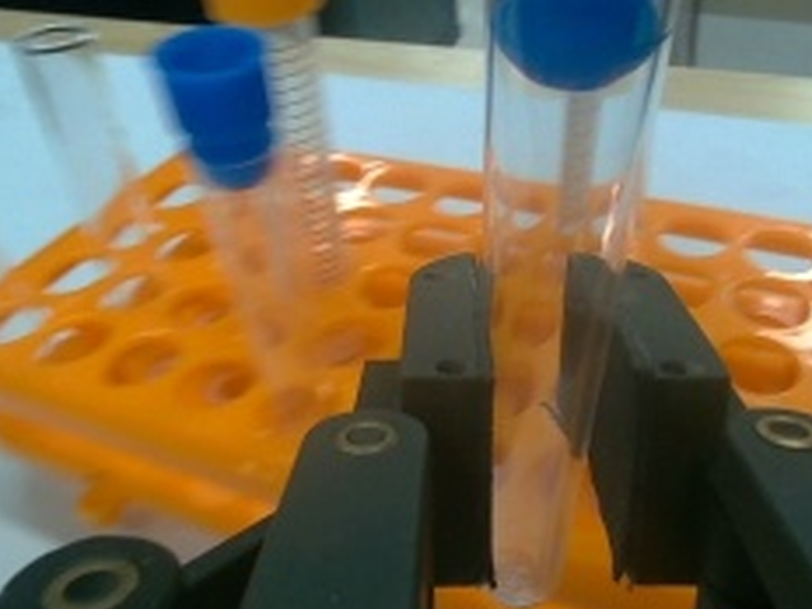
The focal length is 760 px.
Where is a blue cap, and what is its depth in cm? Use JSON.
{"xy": [211, 57], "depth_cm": 10.7}
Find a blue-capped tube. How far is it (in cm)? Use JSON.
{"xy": [603, 33], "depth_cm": 4.9}
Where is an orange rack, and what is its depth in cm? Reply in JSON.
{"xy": [96, 348], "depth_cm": 19.5}
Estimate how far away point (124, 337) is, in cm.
18.8
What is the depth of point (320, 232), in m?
0.18
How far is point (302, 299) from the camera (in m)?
0.14
